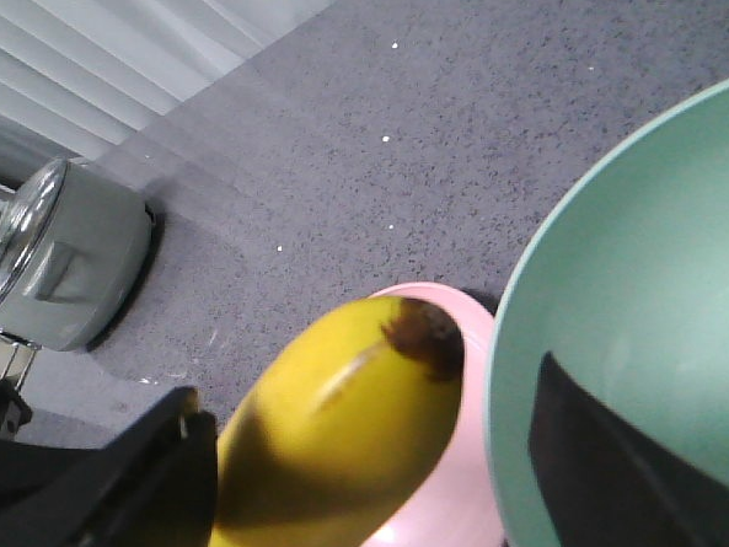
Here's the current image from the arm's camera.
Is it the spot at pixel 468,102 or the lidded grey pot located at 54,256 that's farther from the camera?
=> The lidded grey pot located at 54,256
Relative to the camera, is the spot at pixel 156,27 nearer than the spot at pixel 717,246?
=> No
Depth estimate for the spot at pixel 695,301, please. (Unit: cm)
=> Approx. 24.5 centimeters
